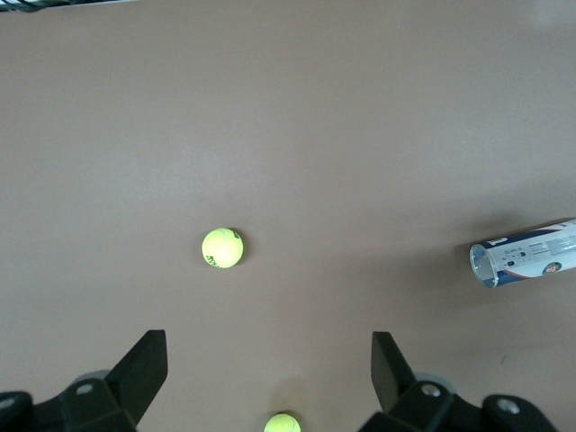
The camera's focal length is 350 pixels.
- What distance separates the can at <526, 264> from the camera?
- Measured from the camera, the can at <526, 264> is 546 millimetres away.
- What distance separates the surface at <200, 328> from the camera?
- Measured from the camera, the surface at <200, 328> is 648 millimetres away.
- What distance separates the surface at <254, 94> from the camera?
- Measured from the camera, the surface at <254, 94> is 605 millimetres away.
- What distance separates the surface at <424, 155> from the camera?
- Measured from the camera, the surface at <424, 155> is 605 millimetres away.
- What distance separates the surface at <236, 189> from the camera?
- Measured from the camera, the surface at <236, 189> is 621 millimetres away.
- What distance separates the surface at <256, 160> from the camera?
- Measured from the camera, the surface at <256, 160> is 615 millimetres away.
